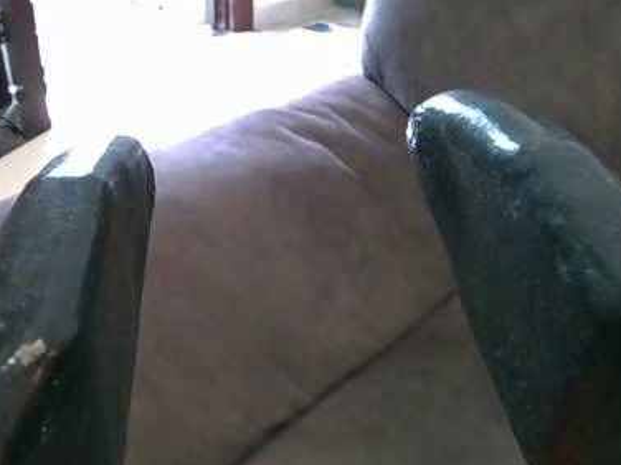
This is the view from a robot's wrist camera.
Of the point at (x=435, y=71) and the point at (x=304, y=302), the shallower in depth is the point at (x=304, y=302).
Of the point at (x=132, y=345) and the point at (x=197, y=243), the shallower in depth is the point at (x=132, y=345).
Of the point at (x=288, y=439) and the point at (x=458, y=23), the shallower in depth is the point at (x=288, y=439).
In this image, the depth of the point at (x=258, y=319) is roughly 51 cm.
